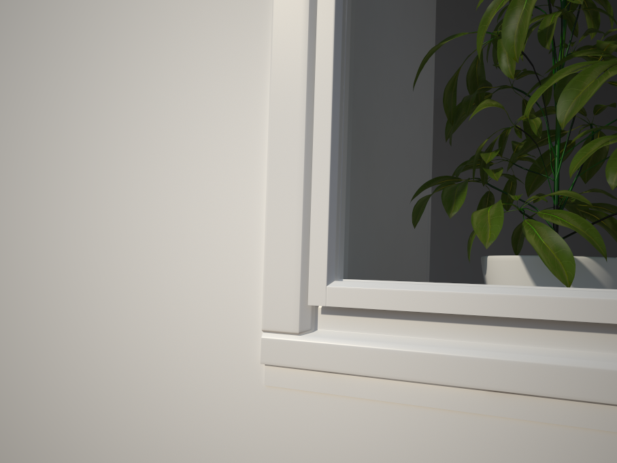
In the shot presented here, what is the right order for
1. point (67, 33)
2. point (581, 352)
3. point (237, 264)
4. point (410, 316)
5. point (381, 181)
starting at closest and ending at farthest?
point (581, 352)
point (410, 316)
point (237, 264)
point (67, 33)
point (381, 181)

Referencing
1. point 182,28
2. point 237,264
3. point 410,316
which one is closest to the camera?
point 410,316

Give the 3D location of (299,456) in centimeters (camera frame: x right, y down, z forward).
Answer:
(-1, 21, 56)

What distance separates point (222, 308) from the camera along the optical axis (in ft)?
2.00

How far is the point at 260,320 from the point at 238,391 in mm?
75

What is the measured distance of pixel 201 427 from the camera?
611mm

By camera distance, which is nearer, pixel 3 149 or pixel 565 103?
pixel 565 103

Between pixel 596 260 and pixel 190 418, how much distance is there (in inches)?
16.9

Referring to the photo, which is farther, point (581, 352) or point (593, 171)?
point (593, 171)

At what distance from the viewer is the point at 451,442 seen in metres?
0.50

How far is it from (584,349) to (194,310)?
368 millimetres

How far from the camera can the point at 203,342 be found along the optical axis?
62 cm

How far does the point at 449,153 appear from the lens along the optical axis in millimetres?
5612

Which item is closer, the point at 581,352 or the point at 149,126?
the point at 581,352

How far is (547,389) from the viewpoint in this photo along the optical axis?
1.52 ft

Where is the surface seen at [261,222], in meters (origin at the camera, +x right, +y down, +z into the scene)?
(-0.05, -0.01, 0.60)

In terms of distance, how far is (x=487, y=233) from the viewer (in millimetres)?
539

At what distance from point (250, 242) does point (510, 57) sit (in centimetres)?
31

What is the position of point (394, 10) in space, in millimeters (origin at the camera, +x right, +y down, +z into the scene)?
(144, -371, 1030)

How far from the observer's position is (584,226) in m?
0.55

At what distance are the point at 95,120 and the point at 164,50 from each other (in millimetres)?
121

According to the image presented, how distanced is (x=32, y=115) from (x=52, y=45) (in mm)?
89

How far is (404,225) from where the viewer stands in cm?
109
